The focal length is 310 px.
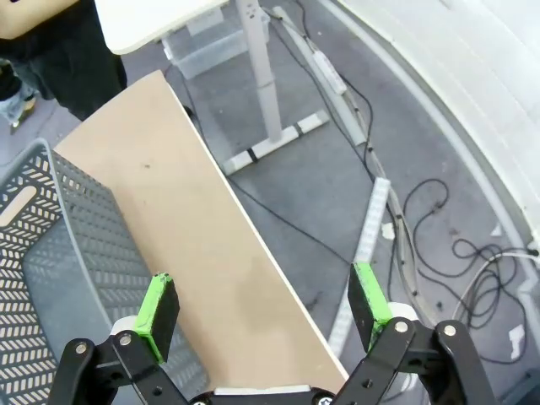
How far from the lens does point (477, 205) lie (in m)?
1.129

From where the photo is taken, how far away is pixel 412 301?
1.070 meters

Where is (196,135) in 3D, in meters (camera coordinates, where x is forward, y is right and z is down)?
(0.354, -0.088, -0.090)

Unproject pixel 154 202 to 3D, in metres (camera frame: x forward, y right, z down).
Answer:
(0.341, -0.134, -0.008)

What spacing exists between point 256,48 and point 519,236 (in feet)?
4.337

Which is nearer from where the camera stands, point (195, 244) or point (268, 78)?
point (195, 244)

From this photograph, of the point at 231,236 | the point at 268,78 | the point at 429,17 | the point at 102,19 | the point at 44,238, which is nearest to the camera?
the point at 231,236

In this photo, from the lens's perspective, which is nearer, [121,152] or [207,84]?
[121,152]

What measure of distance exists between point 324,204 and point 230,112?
2.005 ft

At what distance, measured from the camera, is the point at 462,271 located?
107.1cm

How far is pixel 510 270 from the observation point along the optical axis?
1036 mm

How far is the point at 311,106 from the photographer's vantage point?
4.378 ft

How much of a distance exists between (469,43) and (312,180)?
0.859 metres

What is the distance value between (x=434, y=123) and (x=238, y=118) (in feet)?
3.004

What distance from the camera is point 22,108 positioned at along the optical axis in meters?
1.553

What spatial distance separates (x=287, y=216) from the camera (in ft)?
4.022

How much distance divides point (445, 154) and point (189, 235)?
1.268 m

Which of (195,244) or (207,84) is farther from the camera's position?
(207,84)

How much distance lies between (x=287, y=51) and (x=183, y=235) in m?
1.409

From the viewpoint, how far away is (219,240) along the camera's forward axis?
32.1 centimetres

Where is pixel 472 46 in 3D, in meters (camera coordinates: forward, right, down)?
(0.848, 0.757, -0.610)

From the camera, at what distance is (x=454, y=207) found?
3.742 ft

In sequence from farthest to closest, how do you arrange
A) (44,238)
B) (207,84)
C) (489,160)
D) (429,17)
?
1. (207,84)
2. (489,160)
3. (429,17)
4. (44,238)
